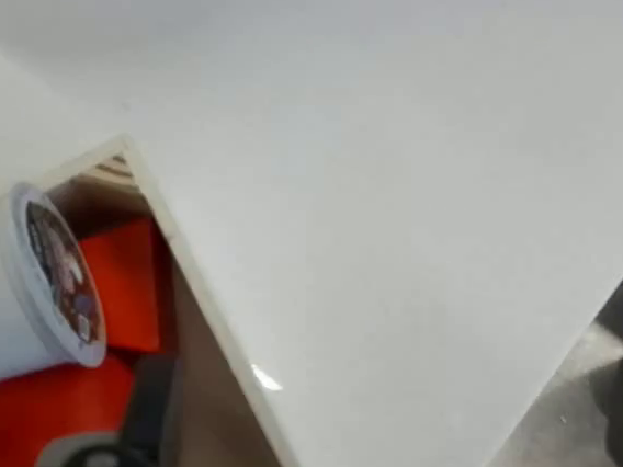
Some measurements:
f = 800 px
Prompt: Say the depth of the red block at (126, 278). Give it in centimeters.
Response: 22.5 cm

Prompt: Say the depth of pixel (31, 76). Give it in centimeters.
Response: 28.4 cm

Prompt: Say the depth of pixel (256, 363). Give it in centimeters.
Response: 26.5 cm

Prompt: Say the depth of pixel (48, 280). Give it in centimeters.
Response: 18.5 cm

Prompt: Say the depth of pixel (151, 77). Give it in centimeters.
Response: 28.6 cm

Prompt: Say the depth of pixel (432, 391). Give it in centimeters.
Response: 26.6 cm

